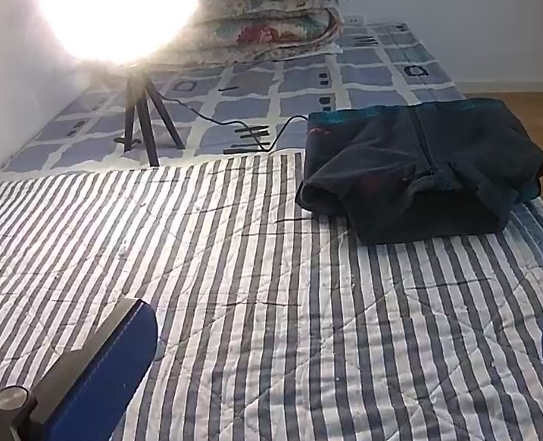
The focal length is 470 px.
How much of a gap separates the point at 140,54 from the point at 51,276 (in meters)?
0.402

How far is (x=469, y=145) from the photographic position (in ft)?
1.906

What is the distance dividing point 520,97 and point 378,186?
153.1 cm

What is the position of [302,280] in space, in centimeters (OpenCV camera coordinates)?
(3.3, 6.6, 51.2)

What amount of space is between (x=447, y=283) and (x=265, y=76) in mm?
861

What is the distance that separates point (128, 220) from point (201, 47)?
31.74 inches

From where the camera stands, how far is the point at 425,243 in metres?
0.530

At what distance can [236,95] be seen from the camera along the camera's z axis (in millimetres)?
1088

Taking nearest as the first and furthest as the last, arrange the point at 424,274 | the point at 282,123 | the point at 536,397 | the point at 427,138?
the point at 536,397, the point at 424,274, the point at 427,138, the point at 282,123

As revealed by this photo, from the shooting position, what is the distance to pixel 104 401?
0.284 feet

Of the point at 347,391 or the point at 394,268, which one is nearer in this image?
the point at 347,391

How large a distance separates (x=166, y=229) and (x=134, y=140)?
0.341 m

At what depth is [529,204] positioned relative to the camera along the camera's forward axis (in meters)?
0.557

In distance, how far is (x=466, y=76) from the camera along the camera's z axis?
1.808 m

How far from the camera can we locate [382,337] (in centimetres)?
42.8

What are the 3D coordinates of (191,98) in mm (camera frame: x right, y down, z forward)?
(-199, -289, 1100)

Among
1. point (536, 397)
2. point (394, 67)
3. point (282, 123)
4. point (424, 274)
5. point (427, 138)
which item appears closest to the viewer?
point (536, 397)

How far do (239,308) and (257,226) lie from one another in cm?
15.2

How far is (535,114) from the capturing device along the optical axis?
5.068 ft

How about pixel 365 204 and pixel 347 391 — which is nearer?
pixel 347 391

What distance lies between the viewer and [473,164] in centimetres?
54.7

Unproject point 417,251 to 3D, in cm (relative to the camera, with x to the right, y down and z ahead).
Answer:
(16.7, 3.8, 52.2)
